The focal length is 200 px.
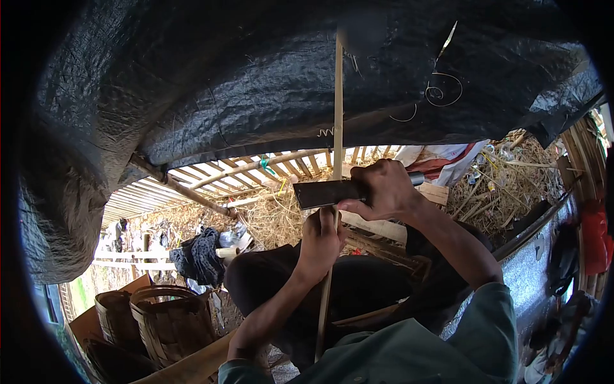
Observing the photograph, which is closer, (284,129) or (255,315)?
(255,315)

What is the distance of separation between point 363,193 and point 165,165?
0.972 metres

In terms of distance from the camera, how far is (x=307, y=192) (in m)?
0.243

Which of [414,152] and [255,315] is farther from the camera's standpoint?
[414,152]

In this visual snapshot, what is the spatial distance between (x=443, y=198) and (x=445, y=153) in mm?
243

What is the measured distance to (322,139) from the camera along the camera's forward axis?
27.58 inches

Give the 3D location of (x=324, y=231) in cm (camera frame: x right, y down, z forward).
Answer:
(0.7, 5.4, 25.7)

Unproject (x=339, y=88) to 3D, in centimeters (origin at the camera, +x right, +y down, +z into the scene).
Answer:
(3.0, -16.0, 27.8)

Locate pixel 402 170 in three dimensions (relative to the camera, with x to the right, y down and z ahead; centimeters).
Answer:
(13.0, -3.1, 29.0)

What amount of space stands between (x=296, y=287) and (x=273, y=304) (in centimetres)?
5.5

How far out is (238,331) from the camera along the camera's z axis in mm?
266

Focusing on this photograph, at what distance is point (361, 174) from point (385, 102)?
25.1cm

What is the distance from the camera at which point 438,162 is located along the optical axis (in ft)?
3.277

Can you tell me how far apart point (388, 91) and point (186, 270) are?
159.9 cm

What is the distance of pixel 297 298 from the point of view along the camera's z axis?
0.260 metres

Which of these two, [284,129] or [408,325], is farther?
[284,129]

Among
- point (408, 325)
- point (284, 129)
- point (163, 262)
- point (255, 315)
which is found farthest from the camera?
point (163, 262)

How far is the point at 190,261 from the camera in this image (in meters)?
1.146

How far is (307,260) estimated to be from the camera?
0.251 meters

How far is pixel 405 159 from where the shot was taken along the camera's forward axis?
1092 mm

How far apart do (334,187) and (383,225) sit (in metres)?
0.703

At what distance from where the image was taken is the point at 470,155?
822 mm

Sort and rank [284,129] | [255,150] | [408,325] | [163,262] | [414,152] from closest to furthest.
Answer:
[408,325], [284,129], [255,150], [414,152], [163,262]
